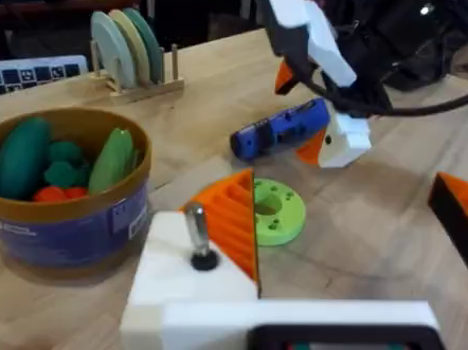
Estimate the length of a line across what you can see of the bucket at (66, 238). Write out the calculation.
Physical size ≈ 15.5 cm
Edge pixels: (57, 109), (57, 277)
Apparent size = 277 - 109 = 168 px
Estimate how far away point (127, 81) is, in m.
0.585
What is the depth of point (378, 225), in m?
0.429
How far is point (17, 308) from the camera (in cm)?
30.1
